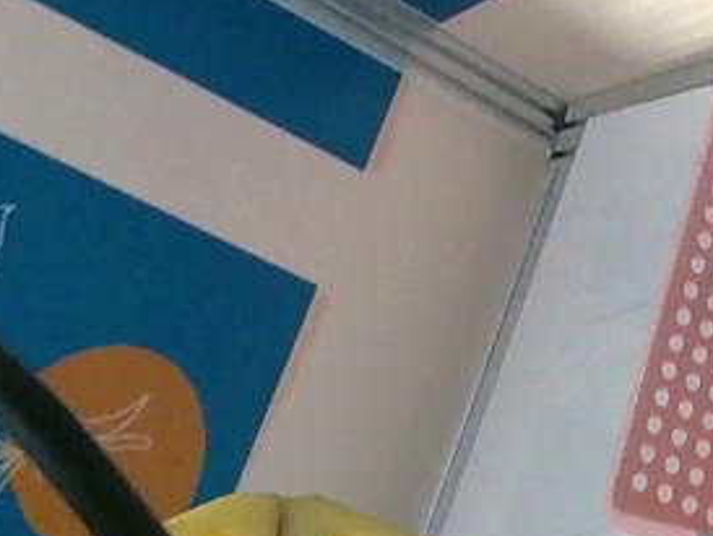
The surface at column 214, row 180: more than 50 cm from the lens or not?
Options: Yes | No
Yes
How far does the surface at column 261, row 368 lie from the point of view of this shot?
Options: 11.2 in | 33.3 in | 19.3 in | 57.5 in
33.3 in
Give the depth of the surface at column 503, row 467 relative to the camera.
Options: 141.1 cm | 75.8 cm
75.8 cm
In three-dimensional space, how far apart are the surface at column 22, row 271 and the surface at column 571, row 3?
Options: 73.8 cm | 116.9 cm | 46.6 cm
46.6 cm
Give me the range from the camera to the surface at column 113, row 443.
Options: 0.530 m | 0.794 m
0.794 m
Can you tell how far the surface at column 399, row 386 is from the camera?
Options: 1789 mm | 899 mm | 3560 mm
899 mm
